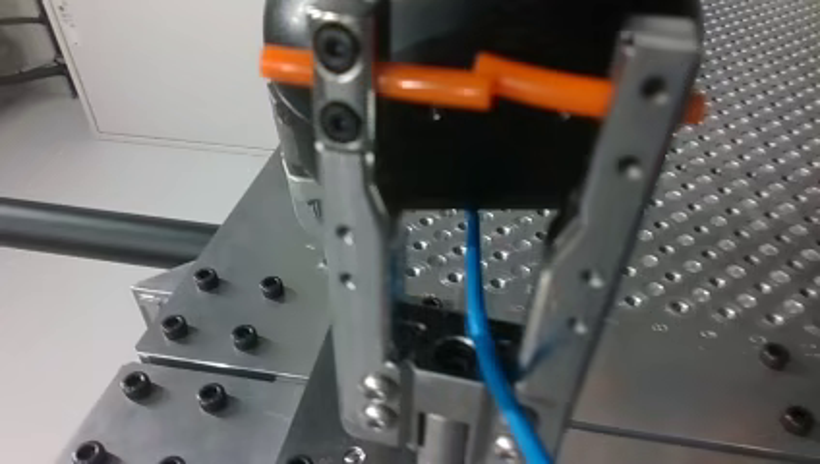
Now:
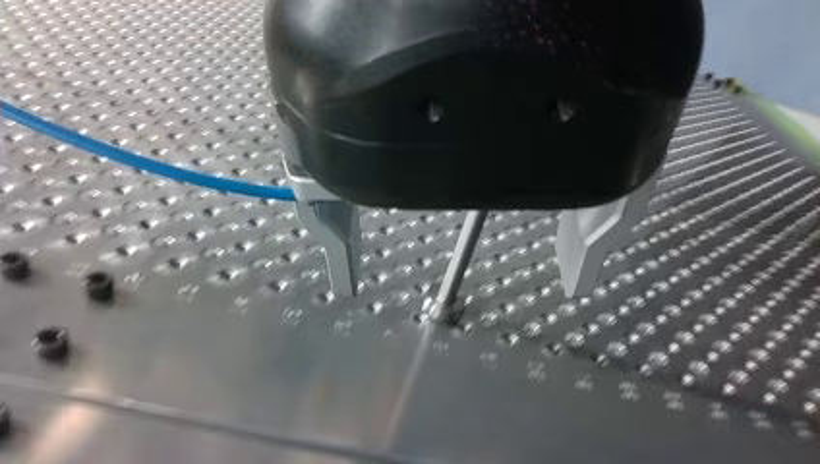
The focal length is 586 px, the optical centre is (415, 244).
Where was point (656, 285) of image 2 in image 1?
out of view
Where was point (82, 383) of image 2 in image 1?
out of view
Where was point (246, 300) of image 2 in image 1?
out of view
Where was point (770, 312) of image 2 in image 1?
out of view
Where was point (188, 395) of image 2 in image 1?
out of view
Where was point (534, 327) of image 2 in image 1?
out of view
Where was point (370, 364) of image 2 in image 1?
out of view
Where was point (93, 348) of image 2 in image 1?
out of view
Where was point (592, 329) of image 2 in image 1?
out of view
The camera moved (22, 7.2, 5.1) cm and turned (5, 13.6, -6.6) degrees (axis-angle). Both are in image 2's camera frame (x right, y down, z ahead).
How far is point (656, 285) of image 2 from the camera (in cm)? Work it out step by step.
In image 1: out of view, so can't triangulate
Estimated depth ~ 31.9 cm
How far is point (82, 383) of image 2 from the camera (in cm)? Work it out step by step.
In image 1: out of view, so can't triangulate
Estimated depth ~ 18.4 cm
